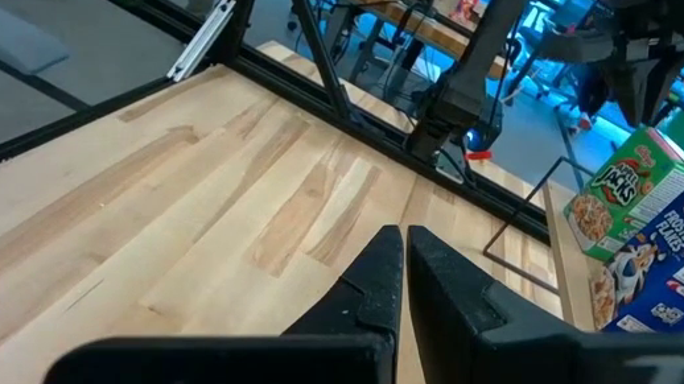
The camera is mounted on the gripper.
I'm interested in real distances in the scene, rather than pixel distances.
The Euclidean distance from pixel x=576, y=49 to pixel x=637, y=67 measures 6.6 centimetres.
The nearer to the camera, of pixel x=244, y=226 and pixel x=576, y=49, is pixel x=576, y=49.
The camera is separated from pixel x=295, y=182 by 57.0 centimetres.
Between pixel x=637, y=67 and pixel x=355, y=156, the one that lies farther from the camera is pixel x=355, y=156.
